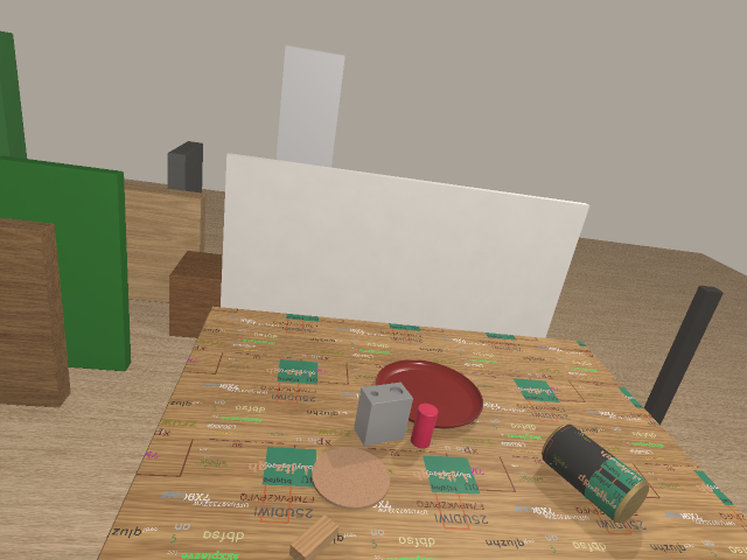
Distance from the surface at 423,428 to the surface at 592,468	8.8 in
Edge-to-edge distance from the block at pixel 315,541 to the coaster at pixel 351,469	1.2 in
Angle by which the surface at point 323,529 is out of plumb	89 deg
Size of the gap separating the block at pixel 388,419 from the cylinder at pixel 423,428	0.4 in
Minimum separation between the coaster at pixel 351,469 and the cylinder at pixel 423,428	2.5 in
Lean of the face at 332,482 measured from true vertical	90 deg
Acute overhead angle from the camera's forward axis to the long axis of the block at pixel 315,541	33 deg
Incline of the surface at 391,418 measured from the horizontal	90 deg
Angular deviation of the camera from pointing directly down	67 deg
